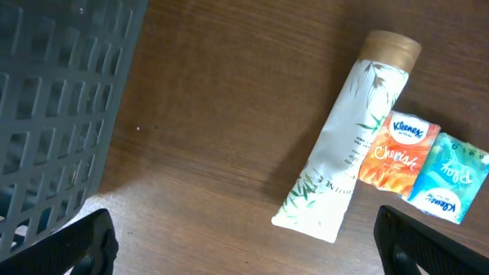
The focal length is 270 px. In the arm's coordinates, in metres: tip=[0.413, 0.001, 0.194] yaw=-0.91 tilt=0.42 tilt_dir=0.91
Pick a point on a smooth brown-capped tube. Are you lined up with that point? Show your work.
Smooth brown-capped tube: pixel (389, 48)
Where the gripper would land: (264, 149)
Error right in the picture ≈ 0.111 m
Error up in the picture ≈ 0.097 m
Picture right, in the arm's axes = (cos(yaw), sin(yaw)) = (cos(-0.91), sin(-0.91)) = (0.614, -0.790)
Picture up, in the arm's axes = (-sin(yaw), cos(yaw)) = (0.790, 0.614)
Move = error right × picture right + error up × picture up = 0.111 × (0.614, -0.790) + 0.097 × (0.790, 0.614) = (0.145, -0.028) m
Target = tip + move = (0.413, 0.001) + (0.145, -0.028) = (0.558, -0.027) m
Distance to move = √(0.145² + (-0.028)²) = 0.148 m
Lined up (within 0.02 m)? 0.148 ≥ 0.02, so no
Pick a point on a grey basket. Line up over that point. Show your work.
Grey basket: pixel (62, 24)
Where the gripper would land: (264, 149)
Error right in the picture ≈ -0.129 m
Error up in the picture ≈ 0.096 m
Picture right, in the arm's axes = (cos(yaw), sin(yaw)) = (cos(-0.91), sin(-0.91)) = (0.614, -0.790)
Picture up, in the arm's axes = (-sin(yaw), cos(yaw)) = (0.790, 0.614)
Move = error right × picture right + error up × picture up = -0.129 × (0.614, -0.790) + 0.096 × (0.790, 0.614) = (-0.003, 0.161) m
Target = tip + move = (0.413, 0.001) + (-0.003, 0.161) = (0.410, 0.162) m
Distance to move = √((-0.003)² + 0.161²) = 0.161 m
Already lined up (within 0.02 m)? 0.161 ≥ 0.02, so no
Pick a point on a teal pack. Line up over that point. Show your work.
Teal pack: pixel (459, 164)
Where the gripper would land: (264, 149)
Error right in the picture ≈ 0.183 m
Error up in the picture ≈ -0.006 m
Picture right, in the arm's axes = (cos(yaw), sin(yaw)) = (cos(-0.91), sin(-0.91)) = (0.614, -0.790)
Picture up, in the arm's axes = (-sin(yaw), cos(yaw)) = (0.790, 0.614)
Move = error right × picture right + error up × picture up = 0.183 × (0.614, -0.790) + (-0.006) × (0.790, 0.614) = (0.108, -0.148) m
Target = tip + move = (0.413, 0.001) + (0.108, -0.148) = (0.521, -0.147) m
Distance to move = √(0.108² + (-0.148)²) = 0.183 m
Already lined up (within 0.02 m)? 0.183 ≥ 0.02, so no
